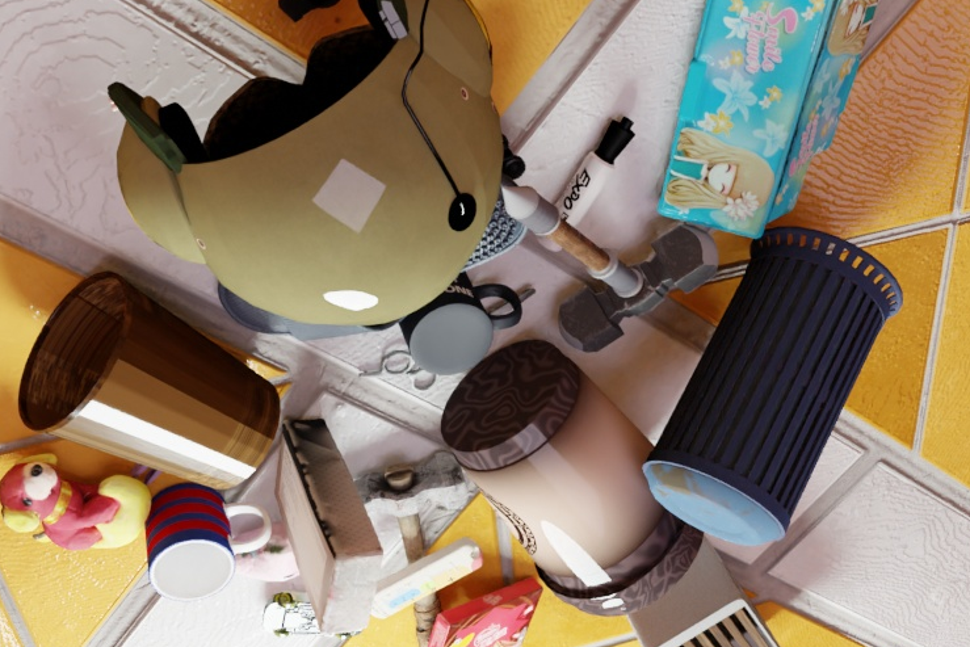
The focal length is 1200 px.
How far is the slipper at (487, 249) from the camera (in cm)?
94.0
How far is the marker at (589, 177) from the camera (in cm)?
100.4
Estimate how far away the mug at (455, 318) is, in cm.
101.1
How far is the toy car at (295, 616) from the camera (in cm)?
119.9
